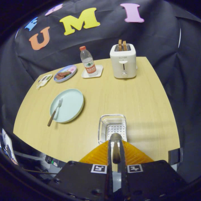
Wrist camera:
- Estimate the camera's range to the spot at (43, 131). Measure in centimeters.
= 37.7
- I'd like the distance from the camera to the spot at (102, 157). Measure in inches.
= 3.4
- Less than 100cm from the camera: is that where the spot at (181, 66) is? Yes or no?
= yes
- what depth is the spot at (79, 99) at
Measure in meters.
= 0.441
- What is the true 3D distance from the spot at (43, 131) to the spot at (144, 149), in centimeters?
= 47.5
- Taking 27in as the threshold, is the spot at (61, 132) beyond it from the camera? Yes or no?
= no
